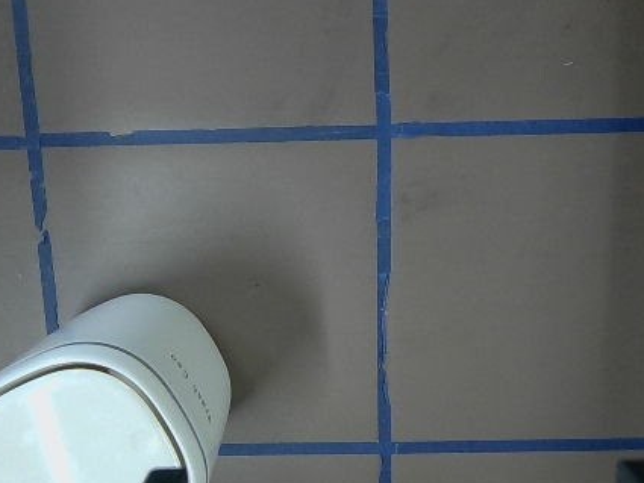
Measured from the camera, the surface at [390, 79] is 46.9 cm away.
Looking through the camera, the surface at [100, 341] is about 40.3 cm away.
From where the picture was taken, the surface at [225, 129] is about 48.4 cm away.
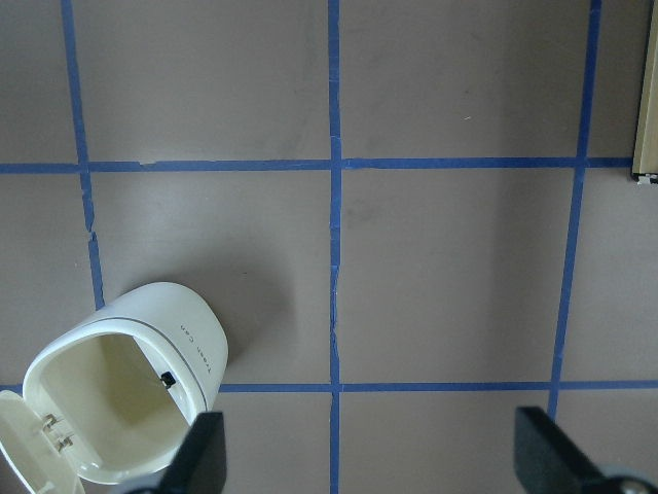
Measured from the camera, the surface at [378, 241] is 47.6 cm away.
Looking through the camera, the surface at [520, 435] is about 14.0 cm away.
From where the picture was taken, the surface at [644, 334] is about 49.9 cm away.
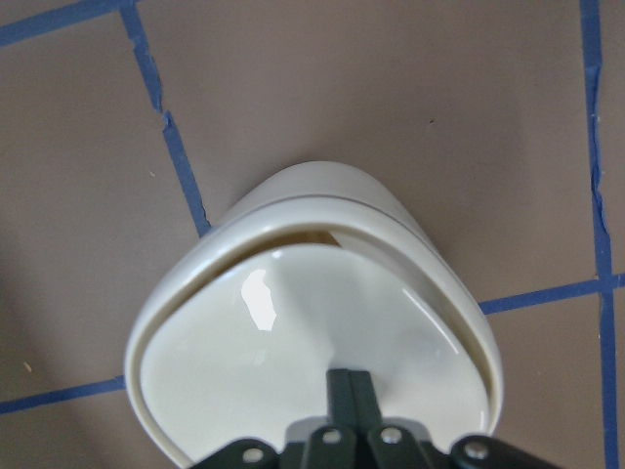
Measured from the camera, the surface at [38, 308] is 31.3 cm away.
Looking through the camera, the surface at [154, 127] is about 26.9 cm away.
From where the picture was taken, the surface at [151, 185] is about 28.1 cm away.
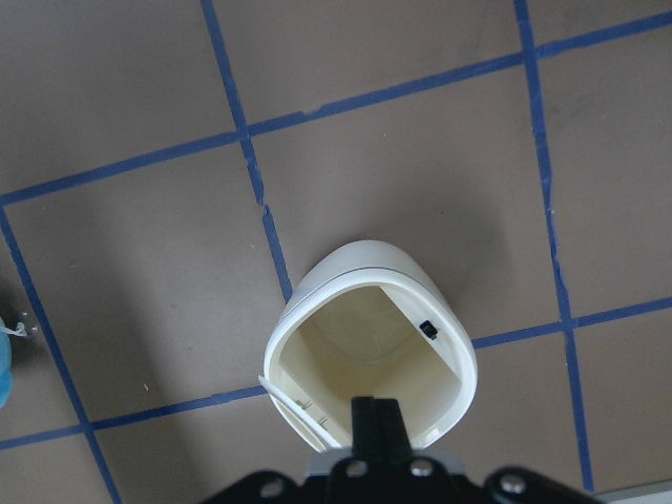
Measured from the camera, the surface at [176, 243] is 44.1 cm away.
Looking through the camera, the surface at [593, 429] is about 47.2 cm away.
From where the picture was taken, the surface at [153, 145] is about 41.9 cm away.
